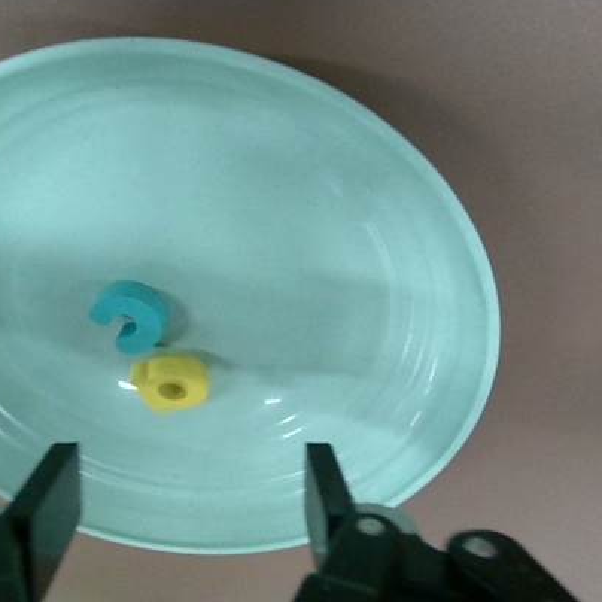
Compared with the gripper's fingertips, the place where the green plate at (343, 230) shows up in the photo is higher.
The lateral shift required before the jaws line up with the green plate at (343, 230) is 4.4 cm right.
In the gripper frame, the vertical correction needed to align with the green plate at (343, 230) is 6.8 cm up.
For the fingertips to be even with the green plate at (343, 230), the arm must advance 1.2 cm.
